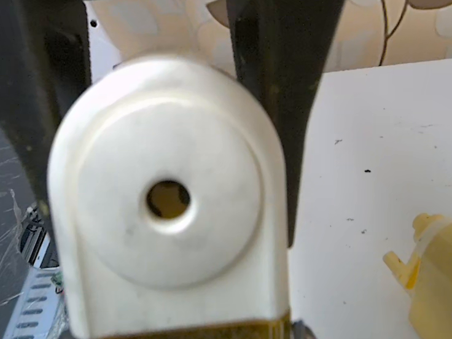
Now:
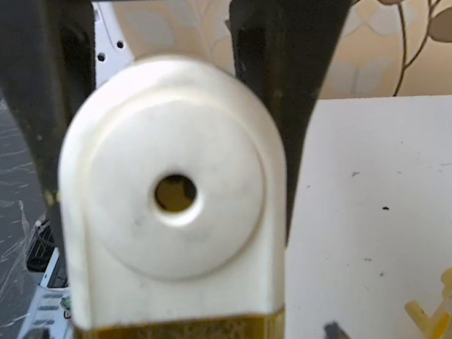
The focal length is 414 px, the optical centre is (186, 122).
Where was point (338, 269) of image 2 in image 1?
[320, 230]
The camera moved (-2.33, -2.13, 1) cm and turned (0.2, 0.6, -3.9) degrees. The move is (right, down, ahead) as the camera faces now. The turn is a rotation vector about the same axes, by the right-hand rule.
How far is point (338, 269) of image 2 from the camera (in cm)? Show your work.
Same point in image 1: (320, 230)
Lens distortion: small, but non-square pixels can throw off triangulation
Estimated depth ~ 37.3 cm
